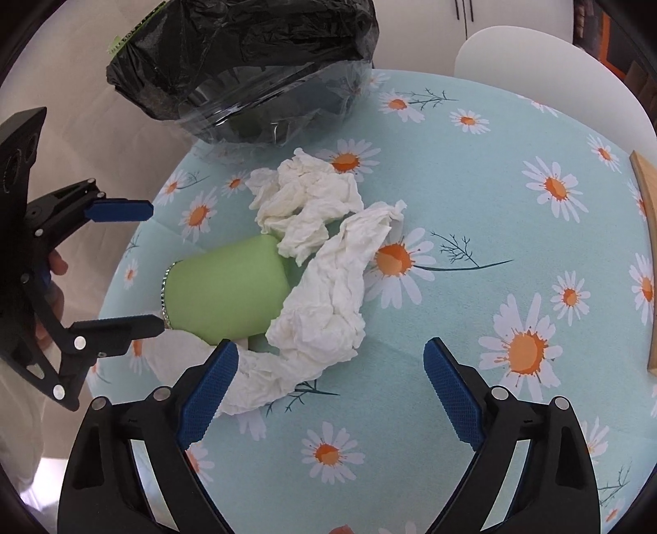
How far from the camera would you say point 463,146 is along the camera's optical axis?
172mm

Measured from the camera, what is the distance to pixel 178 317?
0.437 ft

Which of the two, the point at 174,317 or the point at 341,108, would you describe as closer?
the point at 174,317

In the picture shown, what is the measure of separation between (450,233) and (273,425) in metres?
0.17

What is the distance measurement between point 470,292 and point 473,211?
5.9cm

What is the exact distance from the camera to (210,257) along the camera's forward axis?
0.14m

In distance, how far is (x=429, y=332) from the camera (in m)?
0.14

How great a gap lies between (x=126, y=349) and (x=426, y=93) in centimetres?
33.7

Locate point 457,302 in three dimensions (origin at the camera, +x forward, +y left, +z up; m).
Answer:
(0.135, -0.077, -0.017)

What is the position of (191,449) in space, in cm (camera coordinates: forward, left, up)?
(14.9, 11.3, -14.7)

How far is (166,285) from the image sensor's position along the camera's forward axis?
0.14 metres

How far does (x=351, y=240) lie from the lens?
14.1 centimetres

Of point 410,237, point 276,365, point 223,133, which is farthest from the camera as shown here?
point 223,133

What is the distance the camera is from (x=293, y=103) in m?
0.17

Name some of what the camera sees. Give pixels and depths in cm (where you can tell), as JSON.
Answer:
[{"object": "white chair", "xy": [534, 70]}, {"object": "tissues", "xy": [329, 296], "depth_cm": 13.2}, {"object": "cup", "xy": [226, 296], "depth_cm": 13.4}]

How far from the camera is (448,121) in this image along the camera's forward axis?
186 mm

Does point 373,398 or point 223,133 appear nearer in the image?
point 373,398

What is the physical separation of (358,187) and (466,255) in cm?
9.5
